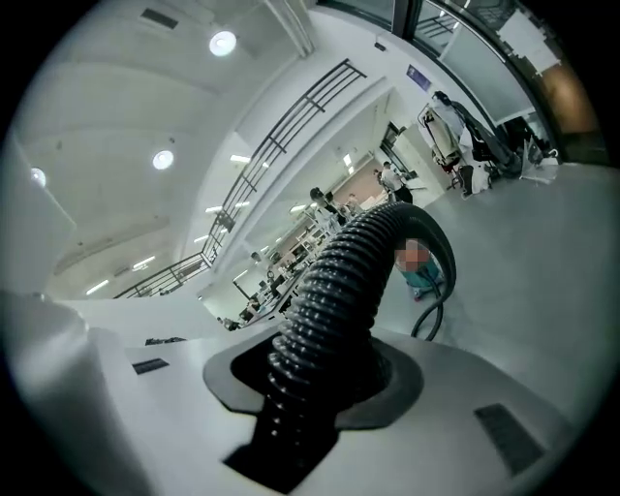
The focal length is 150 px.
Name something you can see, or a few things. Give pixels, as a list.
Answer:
- hose (348, 282)

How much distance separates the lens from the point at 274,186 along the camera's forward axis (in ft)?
11.13

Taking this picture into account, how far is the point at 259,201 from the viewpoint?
11.717ft

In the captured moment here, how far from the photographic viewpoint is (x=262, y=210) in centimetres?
374.2

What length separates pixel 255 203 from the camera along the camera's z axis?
360.2 centimetres

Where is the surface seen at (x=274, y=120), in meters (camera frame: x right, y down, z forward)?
(-1.027, -3.350, 2.952)

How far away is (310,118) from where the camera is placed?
2.68 meters

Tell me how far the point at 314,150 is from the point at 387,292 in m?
3.10

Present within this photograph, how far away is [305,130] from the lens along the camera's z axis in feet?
9.02

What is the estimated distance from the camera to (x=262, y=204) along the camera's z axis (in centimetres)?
367.2

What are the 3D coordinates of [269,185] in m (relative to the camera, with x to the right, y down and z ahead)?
(-1.103, -1.615, 3.338)

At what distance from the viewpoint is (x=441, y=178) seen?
8.725 ft
